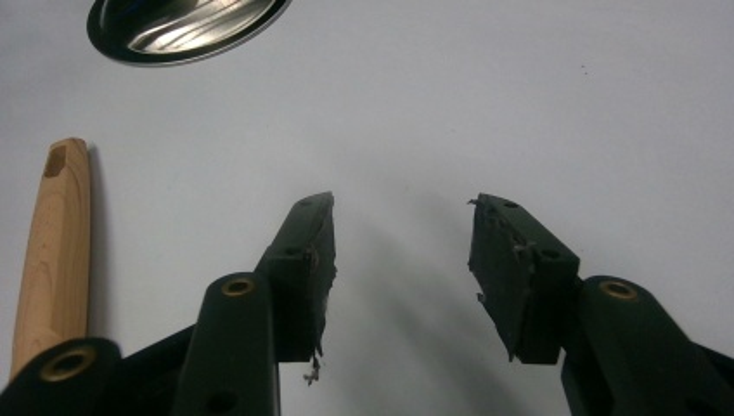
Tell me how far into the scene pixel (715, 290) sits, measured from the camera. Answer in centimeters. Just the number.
13.4

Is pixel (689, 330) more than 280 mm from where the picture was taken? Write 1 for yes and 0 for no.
0

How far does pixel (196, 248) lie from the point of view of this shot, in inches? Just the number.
6.4

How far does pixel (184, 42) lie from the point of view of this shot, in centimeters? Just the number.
23.3

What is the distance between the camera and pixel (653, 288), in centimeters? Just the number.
13.6

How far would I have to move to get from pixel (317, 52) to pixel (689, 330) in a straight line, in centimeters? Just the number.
21.4

